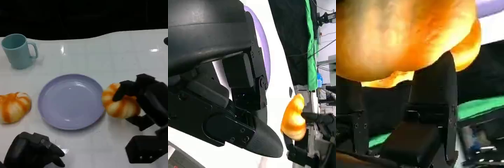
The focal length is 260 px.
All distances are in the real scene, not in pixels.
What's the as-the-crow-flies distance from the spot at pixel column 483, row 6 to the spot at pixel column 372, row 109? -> 56.0 cm
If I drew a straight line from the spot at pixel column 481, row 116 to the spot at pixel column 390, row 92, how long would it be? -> 69.3 cm
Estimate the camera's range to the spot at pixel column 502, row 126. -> 317.2 cm
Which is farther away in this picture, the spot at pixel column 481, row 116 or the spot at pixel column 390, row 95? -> The spot at pixel column 481, row 116
